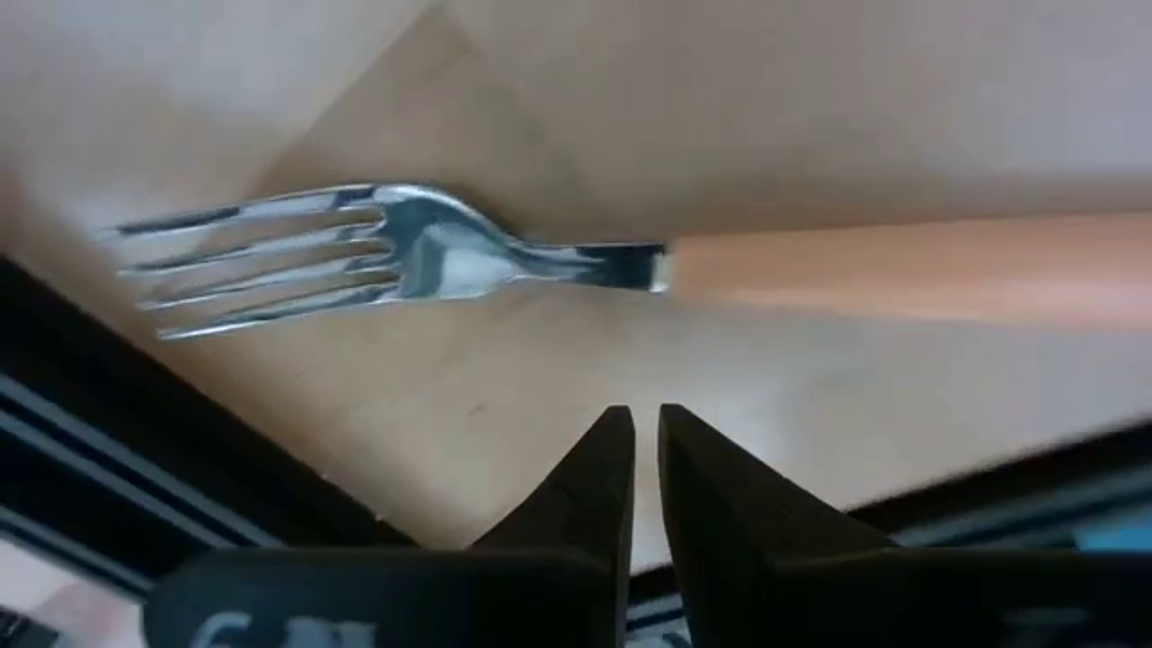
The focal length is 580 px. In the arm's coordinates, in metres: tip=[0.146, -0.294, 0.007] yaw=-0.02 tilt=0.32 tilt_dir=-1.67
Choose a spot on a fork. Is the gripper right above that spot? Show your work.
Fork: at (594, 265)
Spot straight below the gripper: (630, 352)
Offset right in the picture ≈ -0.007 m
Offset up in the picture ≈ 0.024 m
Picture right, in the arm's axes = (cos(yaw), sin(yaw)) = (cos(-0.02), sin(-0.02)) = (1.000, -0.020)
Picture up, in the arm's axes = (-sin(yaw), cos(yaw)) = (0.020, 1.000)
Move = offset right × picture right + offset up × picture up = -0.007 × (1.000, -0.020) + 0.024 × (0.020, 1.000) = (-0.007, 0.024) m
New position = tip + move = (0.146, -0.294) + (-0.007, 0.024) = (0.139, -0.270) m
Distance to move = √((-0.007)² + 0.024²) = 0.025 m
Lined up (within 0.02 m)? 0.025 ≥ 0.02, so no
